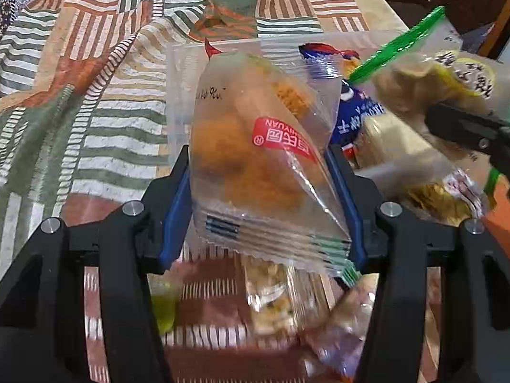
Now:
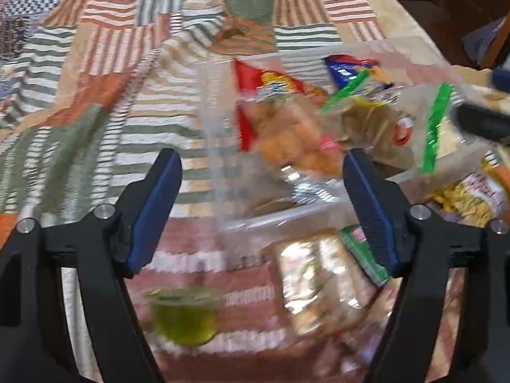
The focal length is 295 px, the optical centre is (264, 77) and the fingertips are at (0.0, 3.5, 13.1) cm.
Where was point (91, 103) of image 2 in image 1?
[65, 85]
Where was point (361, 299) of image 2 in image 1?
[326, 300]
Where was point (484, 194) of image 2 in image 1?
[464, 195]
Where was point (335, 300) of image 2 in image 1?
[299, 300]
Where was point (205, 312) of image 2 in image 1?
[165, 303]
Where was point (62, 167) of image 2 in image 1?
[30, 147]
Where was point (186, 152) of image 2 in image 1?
[155, 138]
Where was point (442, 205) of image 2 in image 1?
[419, 203]
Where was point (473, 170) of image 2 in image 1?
[452, 170]
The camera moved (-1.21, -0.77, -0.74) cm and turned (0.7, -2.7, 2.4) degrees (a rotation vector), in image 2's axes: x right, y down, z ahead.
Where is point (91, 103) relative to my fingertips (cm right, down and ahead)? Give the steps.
Same point in image 1: (65, 85)
Lens distortion: too large to triangulate
Depth ≈ 27.7 cm
Right of the camera ≈ -18.7 cm
Down from the camera ≈ 2.8 cm
Offset = (right, down, depth) - fingertips = (-18.7, 2.8, 27.7) - (0.0, 3.5, 13.1) = (-18.7, -0.7, 14.6) cm
If I closed now, would that point be between the fingertips? no
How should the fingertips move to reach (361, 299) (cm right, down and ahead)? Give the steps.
Same point in image 1: (326, 300)
Lens distortion: too large to triangulate
Depth ≈ 13.7 cm
Right of the camera ≈ 6.0 cm
Down from the camera ≈ 13.8 cm
Offset = (right, down, depth) - fingertips = (6.0, 13.8, 13.7) - (0.0, 3.5, 13.1) = (6.0, 10.3, 0.6) cm
If I closed now, would that point be between the fingertips? no
